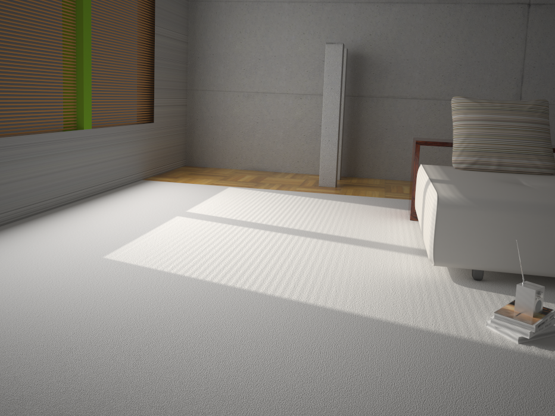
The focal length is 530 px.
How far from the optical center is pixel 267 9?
272 inches

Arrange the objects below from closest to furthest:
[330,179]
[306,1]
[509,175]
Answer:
1. [509,175]
2. [330,179]
3. [306,1]

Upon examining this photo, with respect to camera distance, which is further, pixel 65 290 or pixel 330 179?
pixel 330 179

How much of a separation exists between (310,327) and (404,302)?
62 centimetres

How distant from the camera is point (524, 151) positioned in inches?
162

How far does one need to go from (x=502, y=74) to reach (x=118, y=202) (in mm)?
4862

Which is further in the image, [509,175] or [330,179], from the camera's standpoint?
[330,179]

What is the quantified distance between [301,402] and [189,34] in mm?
6269

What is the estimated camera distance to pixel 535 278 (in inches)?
129

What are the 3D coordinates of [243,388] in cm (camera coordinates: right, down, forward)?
(-12, 65, 197)

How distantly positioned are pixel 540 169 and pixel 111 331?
11.1ft

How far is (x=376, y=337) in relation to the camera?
2410 millimetres

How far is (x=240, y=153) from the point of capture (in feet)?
24.2

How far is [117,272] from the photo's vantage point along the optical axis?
10.2ft

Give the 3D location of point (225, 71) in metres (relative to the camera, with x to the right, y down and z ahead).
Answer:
(-0.73, -1.89, 7.19)

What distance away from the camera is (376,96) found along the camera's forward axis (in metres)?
6.85

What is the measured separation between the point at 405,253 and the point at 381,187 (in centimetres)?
276

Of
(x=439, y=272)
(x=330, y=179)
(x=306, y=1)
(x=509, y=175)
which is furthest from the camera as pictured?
(x=306, y=1)

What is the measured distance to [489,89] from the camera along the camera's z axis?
258 inches

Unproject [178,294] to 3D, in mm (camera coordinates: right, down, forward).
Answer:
(-517, 450, 2828)

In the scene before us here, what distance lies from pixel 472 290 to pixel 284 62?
477cm

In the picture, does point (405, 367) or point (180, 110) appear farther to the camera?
point (180, 110)

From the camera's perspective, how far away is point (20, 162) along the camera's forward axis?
13.6 feet
